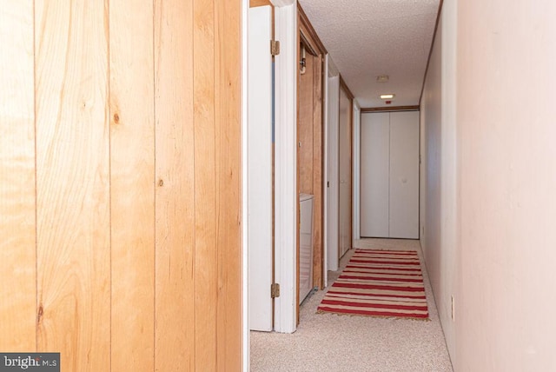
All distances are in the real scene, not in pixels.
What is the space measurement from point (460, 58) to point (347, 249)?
3967 millimetres

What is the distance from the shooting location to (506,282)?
1.15 m

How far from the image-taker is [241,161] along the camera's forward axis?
5.80 ft

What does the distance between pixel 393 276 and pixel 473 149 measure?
2.90m

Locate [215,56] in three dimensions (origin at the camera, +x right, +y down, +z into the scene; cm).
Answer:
(-21, -44, 150)

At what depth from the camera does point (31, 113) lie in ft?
2.57

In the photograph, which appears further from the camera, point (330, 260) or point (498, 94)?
point (330, 260)

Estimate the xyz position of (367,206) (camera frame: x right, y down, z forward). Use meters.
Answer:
(1.45, 0.33, 7.12)

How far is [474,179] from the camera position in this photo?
1.60 metres

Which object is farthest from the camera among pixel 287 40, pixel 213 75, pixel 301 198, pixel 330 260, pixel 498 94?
pixel 330 260

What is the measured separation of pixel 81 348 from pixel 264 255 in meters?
1.87

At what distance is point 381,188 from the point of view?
7082 mm

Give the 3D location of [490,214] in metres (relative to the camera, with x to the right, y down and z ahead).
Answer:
(0.65, 0.09, 1.34)

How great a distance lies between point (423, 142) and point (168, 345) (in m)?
4.65

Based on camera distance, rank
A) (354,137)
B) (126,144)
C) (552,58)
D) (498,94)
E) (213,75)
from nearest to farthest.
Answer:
(552,58) → (126,144) → (498,94) → (213,75) → (354,137)

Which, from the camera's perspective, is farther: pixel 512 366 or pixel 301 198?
pixel 301 198

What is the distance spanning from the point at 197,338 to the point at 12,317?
713 mm

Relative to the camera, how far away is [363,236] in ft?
23.4

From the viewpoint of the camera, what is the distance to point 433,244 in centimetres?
354

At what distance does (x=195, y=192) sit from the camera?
1.37 metres

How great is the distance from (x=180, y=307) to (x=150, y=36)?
748 mm

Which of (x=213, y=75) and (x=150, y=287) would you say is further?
(x=213, y=75)

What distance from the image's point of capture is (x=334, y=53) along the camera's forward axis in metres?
3.92
